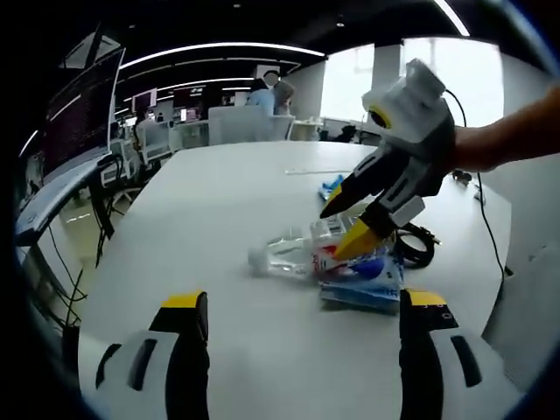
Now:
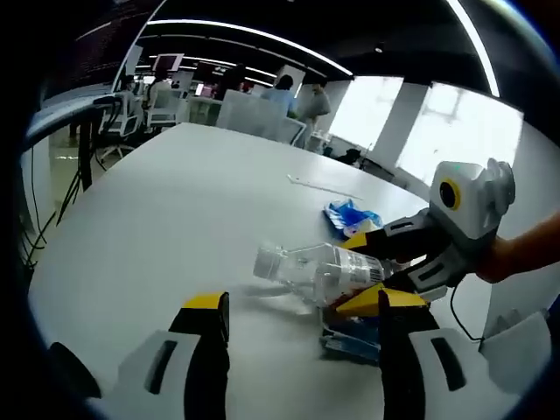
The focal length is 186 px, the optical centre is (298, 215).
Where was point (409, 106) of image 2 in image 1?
[387, 69]
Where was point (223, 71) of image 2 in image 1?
[200, 90]
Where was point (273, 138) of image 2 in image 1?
[265, 139]
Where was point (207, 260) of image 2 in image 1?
[225, 253]
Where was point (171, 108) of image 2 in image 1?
[163, 140]
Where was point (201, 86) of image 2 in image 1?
[184, 111]
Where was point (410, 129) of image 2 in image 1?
hidden
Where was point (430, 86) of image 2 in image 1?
[402, 43]
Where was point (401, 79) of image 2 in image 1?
[372, 45]
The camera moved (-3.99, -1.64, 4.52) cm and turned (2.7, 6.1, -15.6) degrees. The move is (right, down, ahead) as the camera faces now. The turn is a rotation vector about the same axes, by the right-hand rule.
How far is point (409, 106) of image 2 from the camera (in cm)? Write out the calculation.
Match in image 1: (387, 69)
Lens distortion: too large to triangulate
Depth ~ 230.5 cm
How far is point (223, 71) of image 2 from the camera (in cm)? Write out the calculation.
Match in image 1: (200, 90)
Lens distortion: too large to triangulate
Depth ~ 221.0 cm
